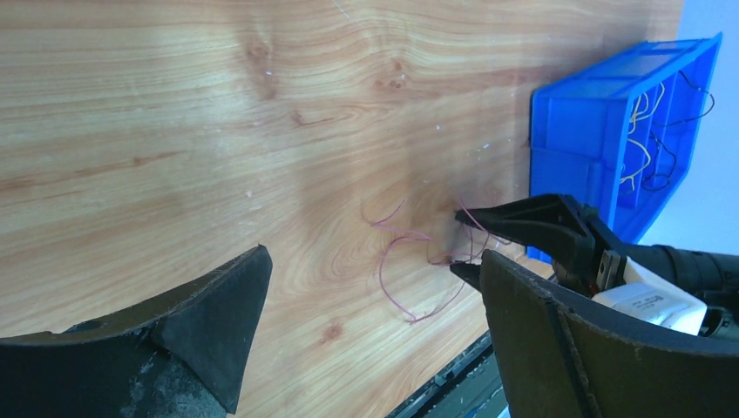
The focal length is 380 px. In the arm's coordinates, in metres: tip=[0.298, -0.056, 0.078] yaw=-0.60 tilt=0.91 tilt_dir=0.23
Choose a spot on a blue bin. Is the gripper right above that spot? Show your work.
Blue bin: pixel (588, 154)
Spot straight below the gripper: (282, 215)
Gap right in the image: about 0.274 m
Gap up in the image: about 0.020 m
Image right, in the arm's axes = (cos(yaw), sin(yaw)) = (cos(-0.60), sin(-0.60)) = (0.825, -0.565)
Image up, in the arm's axes = (-sin(yaw), cos(yaw)) = (0.565, 0.825)
Move = gap right * image right + gap up * image up = 0.274 * (0.825, -0.565) + 0.020 * (0.565, 0.825) = (0.237, -0.138) m
New position = tip + move = (0.298, -0.056) + (0.237, -0.138) = (0.535, -0.194) m
Length of the move = sqrt(0.237^2 + (-0.138)^2) = 0.274 m
Lined up (within 0.02 m)? 0.274 >= 0.02, so no
